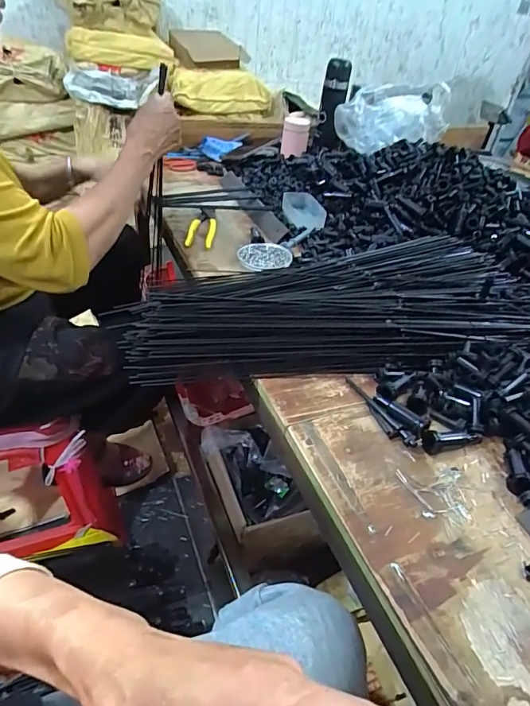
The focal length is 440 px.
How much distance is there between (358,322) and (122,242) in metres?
0.605

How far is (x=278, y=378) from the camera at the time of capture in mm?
526

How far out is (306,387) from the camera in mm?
521

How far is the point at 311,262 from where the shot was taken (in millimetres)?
728

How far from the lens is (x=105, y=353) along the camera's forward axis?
2.515 feet

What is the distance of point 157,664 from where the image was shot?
189 millimetres

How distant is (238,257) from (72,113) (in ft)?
5.291

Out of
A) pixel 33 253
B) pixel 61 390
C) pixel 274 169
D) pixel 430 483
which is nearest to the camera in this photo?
pixel 430 483

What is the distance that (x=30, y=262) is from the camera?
565mm

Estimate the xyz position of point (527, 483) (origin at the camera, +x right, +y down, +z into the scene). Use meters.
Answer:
(0.248, 0.124, 0.421)

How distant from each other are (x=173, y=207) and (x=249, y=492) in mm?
633

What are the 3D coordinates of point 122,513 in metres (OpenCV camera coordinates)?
(-0.376, 0.422, 1.172)

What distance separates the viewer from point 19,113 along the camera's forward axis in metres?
1.900

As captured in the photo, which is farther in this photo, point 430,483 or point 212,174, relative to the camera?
point 212,174

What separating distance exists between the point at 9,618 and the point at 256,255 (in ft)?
1.963

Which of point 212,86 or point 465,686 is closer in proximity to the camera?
point 465,686

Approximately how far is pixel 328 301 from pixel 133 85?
1.814m

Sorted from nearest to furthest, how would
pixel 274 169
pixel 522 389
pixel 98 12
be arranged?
pixel 522 389 < pixel 274 169 < pixel 98 12

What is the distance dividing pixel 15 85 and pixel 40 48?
0.774 feet

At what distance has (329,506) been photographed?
0.411 meters

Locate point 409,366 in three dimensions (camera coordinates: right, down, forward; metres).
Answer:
(0.176, 0.017, 0.543)

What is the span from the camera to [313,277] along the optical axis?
2.143 feet
